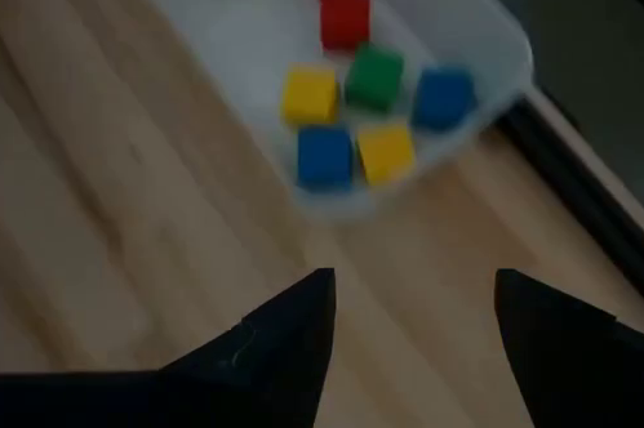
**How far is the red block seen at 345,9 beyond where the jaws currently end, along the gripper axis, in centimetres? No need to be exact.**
18cm.

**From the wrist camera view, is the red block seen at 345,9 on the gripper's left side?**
Yes.

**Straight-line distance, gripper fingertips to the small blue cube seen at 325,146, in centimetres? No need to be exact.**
14cm.

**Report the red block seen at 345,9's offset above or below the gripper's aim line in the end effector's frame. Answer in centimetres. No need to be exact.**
8cm up.

